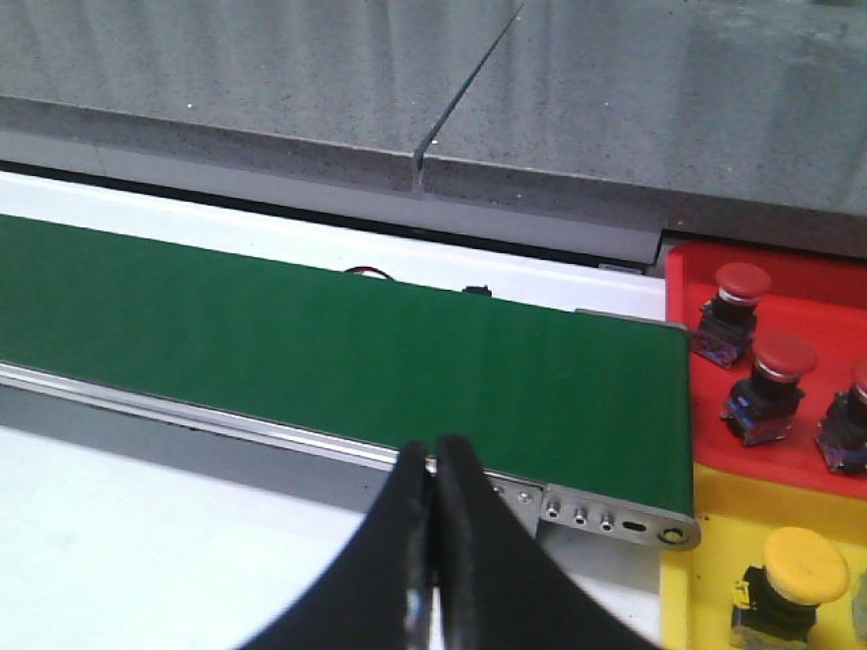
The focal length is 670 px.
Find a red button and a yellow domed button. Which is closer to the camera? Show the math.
Red button: pixel (787, 355), depth ≈ 42.3 cm
Yellow domed button: pixel (805, 568), depth ≈ 31.5 cm
Compare the depths: 31.5 < 42.3
Closer to the camera: yellow domed button
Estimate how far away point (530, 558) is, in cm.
7.7
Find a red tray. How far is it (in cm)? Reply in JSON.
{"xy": [817, 298], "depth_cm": 57.9}
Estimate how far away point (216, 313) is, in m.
0.468
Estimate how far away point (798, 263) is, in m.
0.566
